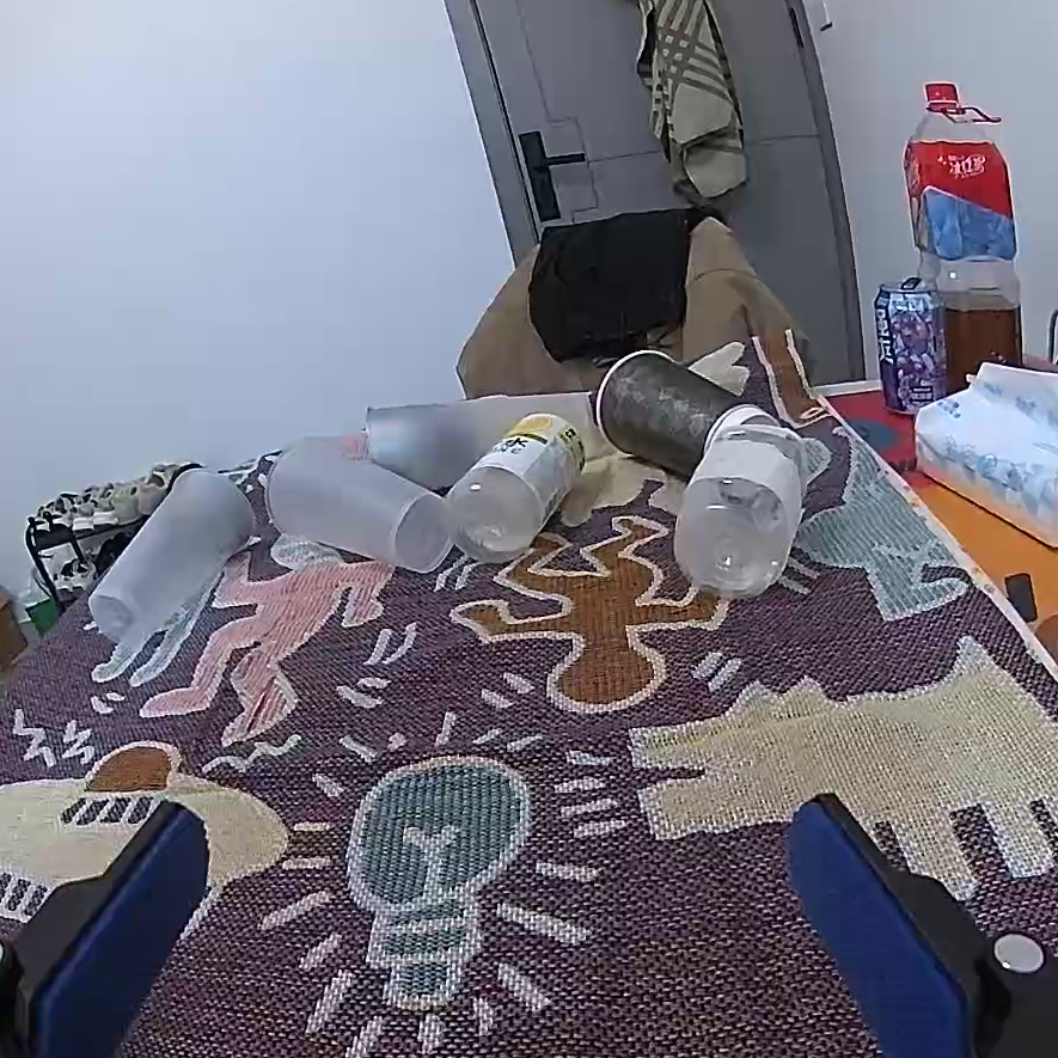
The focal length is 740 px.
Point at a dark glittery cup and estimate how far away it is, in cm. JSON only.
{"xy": [664, 415], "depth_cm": 50.7}
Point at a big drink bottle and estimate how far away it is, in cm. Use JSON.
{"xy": [967, 239], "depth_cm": 48.1}
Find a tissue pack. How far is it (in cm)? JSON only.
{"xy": [1027, 466], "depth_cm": 35.1}
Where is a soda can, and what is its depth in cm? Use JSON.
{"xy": [911, 347], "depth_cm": 52.3}
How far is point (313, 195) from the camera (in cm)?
168.4
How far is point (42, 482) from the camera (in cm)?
212.6
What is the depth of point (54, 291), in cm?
180.1
